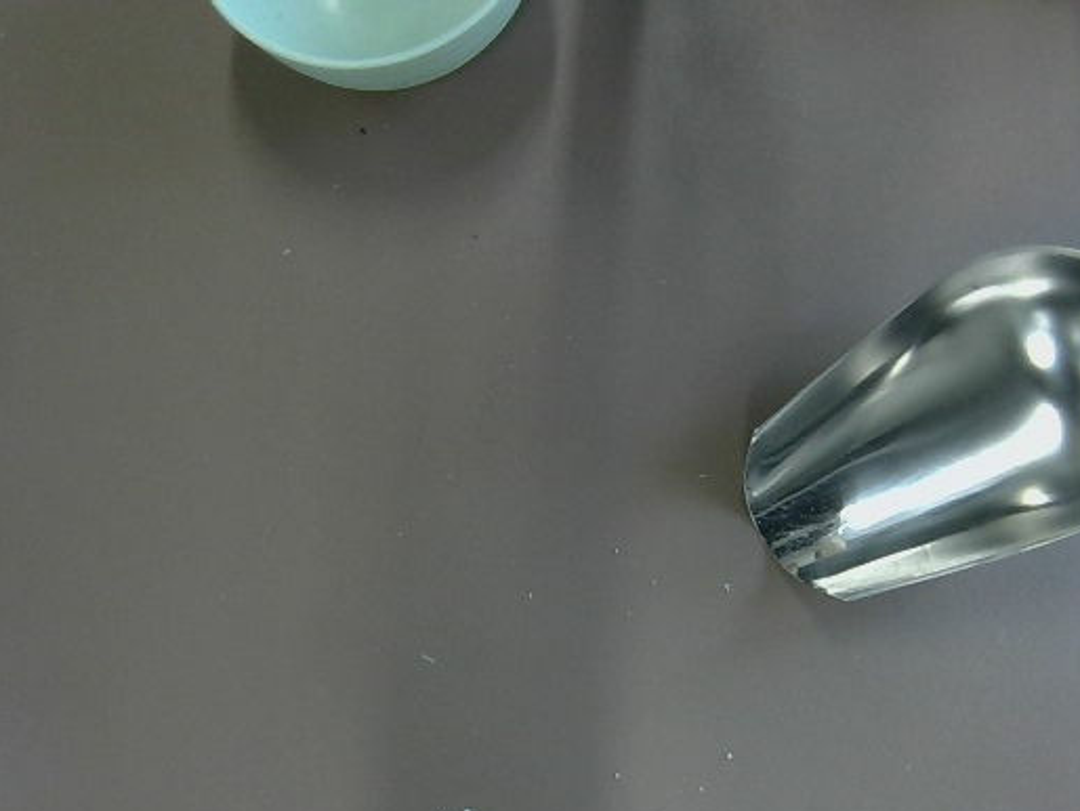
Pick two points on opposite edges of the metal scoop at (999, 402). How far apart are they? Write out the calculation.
Actual span ≈ 9.7 cm
Edge pixels: (957, 275), (1046, 542)
Apparent span = √((1046 - 957)² + (542 - 275)²) = 281 px
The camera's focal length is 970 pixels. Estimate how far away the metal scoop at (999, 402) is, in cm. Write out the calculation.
Depth = focal length × actual span / apparent span = 970 × 9.7 / 281 = 33.5 cm
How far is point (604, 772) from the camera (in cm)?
36.5
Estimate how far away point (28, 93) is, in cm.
41.4
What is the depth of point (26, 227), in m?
0.41
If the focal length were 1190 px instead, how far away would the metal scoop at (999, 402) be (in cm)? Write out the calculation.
Depth = focal length × actual span / apparent span = 1190 × 9.7 / 281 = 41.1 cm
